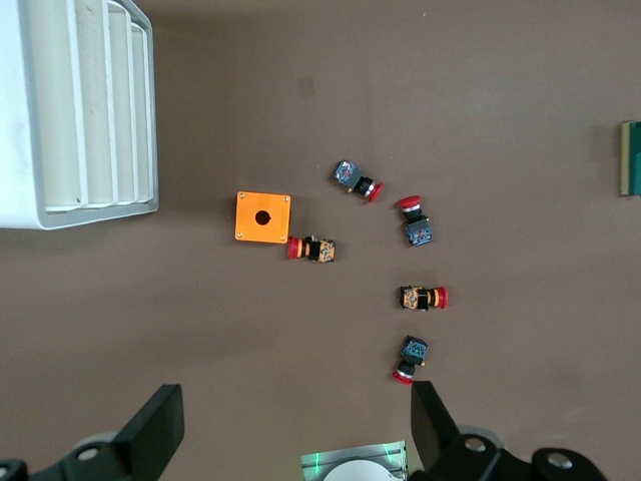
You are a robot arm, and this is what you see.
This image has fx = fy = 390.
depth at pixel (67,35): 0.38m.
camera-to-pixel (414,206) distance: 0.62m.
3D distance between pixel (414,206) and pixel (398,304): 0.17m.
distance from camera to pixel (398,304): 0.67m.
estimated depth of pixel (496,171): 0.64m.
pixel (311,181) distance to camera: 0.63m.
